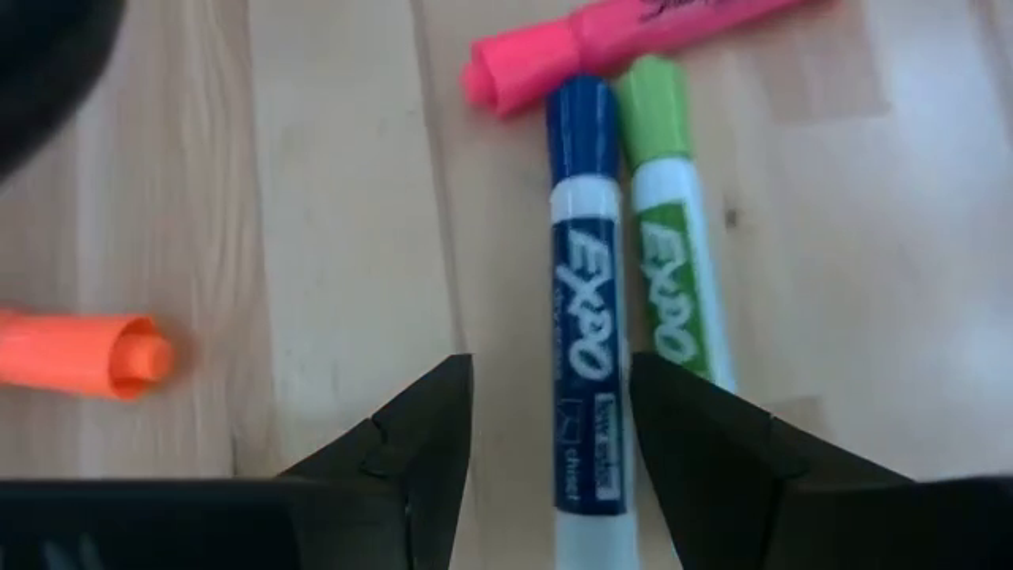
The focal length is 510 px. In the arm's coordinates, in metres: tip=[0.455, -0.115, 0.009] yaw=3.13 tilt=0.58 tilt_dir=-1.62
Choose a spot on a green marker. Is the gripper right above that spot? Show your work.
Green marker: pixel (673, 293)
Spot straight below the gripper: (556, 379)
Gap right in the picture ≈ 0.027 m
Gap up in the picture ≈ 0.019 m
Picture right, in the arm's axes = (cos(yaw), sin(yaw)) = (cos(3.13), sin(3.13)) = (-1.000, 0.012)
Picture up, in the arm's axes = (-sin(yaw), cos(yaw)) = (-0.012, -1.000)
Move = gap right · picture right + gap up · picture up = 0.027 · (-1.000, 0.012) + 0.019 · (-0.012, -1.000) = (-0.027, -0.019) m
Target = tip + move = (0.455, -0.115) + (-0.027, -0.019) = (0.428, -0.134) m
Distance to move = √((-0.027)² + (-0.019)²) = 0.033 m
Lined up (within 0.02 m)? 0.033 ≥ 0.02, so no
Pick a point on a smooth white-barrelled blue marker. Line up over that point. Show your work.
Smooth white-barrelled blue marker: pixel (584, 342)
Spot straight below the gripper: (556, 379)
Gap right in the picture ≈ 0.006 m
Gap up in the picture ≈ 0.008 m
Picture right, in the arm's axes = (cos(yaw), sin(yaw)) = (cos(3.13), sin(3.13)) = (-1.000, 0.012)
Picture up, in the arm's axes = (-sin(yaw), cos(yaw)) = (-0.012, -1.000)
Move = gap right · picture right + gap up · picture up = 0.006 · (-1.000, 0.012) + 0.008 · (-0.012, -1.000) = (-0.006, -0.008) m
Target = tip + move = (0.455, -0.115) + (-0.006, -0.008) = (0.449, -0.123) m
Distance to move = √((-0.006)² + (-0.008)²) = 0.010 m
Lined up before moving (within 0.02 m)? 0.010 < 0.02, so yes
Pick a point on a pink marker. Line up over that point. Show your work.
Pink marker: pixel (610, 38)
Spot straight below the gripper: (556, 379)
Gap right in the picture ≈ 0.015 m
Gap up in the picture ≈ 0.083 m
Picture right, in the arm's axes = (cos(yaw), sin(yaw)) = (cos(3.13), sin(3.13)) = (-1.000, 0.012)
Picture up, in the arm's axes = (-sin(yaw), cos(yaw)) = (-0.012, -1.000)
Move = gap right · picture right + gap up · picture up = 0.015 · (-1.000, 0.012) + 0.083 · (-0.012, -1.000) = (-0.016, -0.083) m
Target = tip + move = (0.455, -0.115) + (-0.016, -0.083) = (0.439, -0.198) m
Distance to move = √((-0.016)² + (-0.083)²) = 0.085 m
Lined up before moving (within 0.02 m)? 0.085 ≥ 0.02, so no
